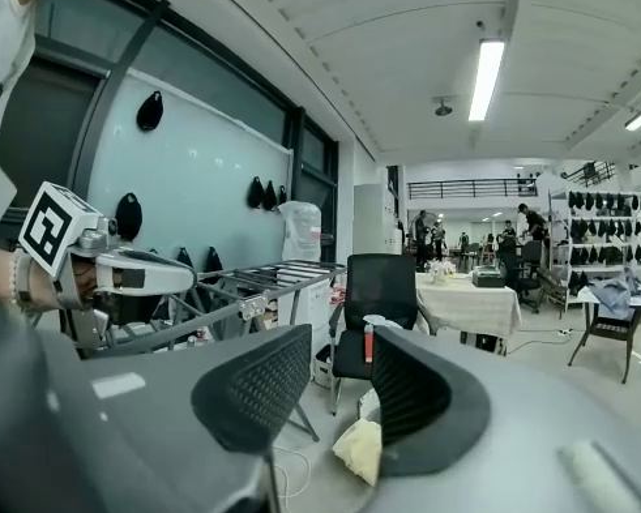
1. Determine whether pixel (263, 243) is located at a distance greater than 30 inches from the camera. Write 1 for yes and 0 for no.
1
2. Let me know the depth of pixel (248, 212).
1608 millimeters.
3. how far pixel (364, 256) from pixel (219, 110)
1639 millimeters.
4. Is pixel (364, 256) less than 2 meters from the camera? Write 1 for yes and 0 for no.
1
